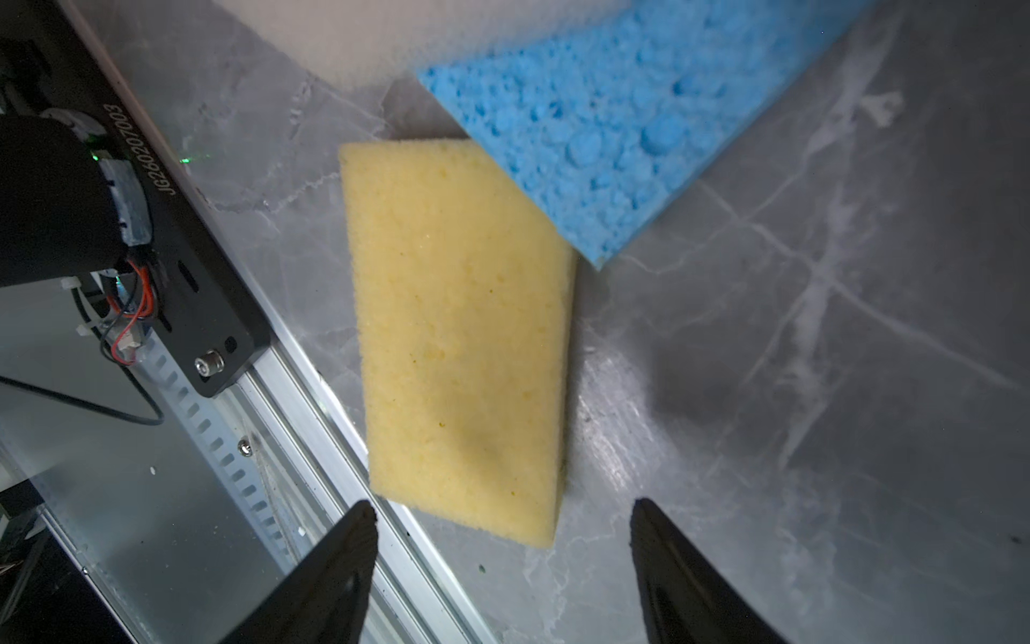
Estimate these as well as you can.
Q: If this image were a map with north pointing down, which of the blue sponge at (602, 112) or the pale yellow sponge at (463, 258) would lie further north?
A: the pale yellow sponge
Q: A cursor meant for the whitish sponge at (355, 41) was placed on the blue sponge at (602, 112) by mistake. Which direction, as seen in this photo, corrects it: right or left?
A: left
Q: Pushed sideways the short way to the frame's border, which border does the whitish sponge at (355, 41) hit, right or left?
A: left
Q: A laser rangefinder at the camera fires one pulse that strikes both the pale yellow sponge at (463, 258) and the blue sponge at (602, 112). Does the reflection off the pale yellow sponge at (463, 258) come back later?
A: yes
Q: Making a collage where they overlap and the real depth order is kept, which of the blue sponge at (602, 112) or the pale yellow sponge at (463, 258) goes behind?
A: the pale yellow sponge
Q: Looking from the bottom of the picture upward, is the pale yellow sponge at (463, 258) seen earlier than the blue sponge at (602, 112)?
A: yes
